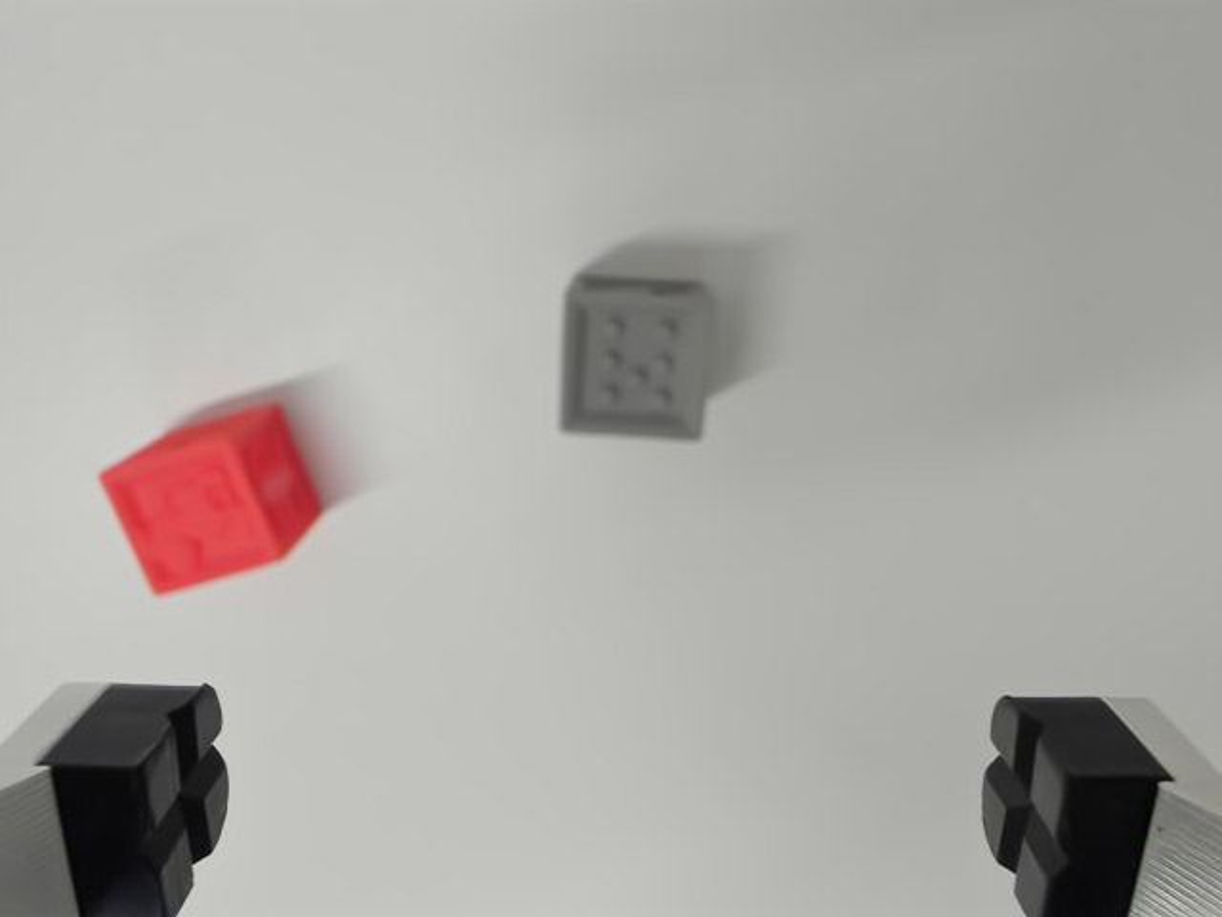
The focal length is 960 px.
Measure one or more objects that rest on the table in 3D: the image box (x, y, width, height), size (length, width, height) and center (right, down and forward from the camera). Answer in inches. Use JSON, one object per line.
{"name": "red cube", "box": [101, 405, 220, 189], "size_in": [2.4, 2.2, 2.0], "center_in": [-6.3, 0.5, 16.0]}

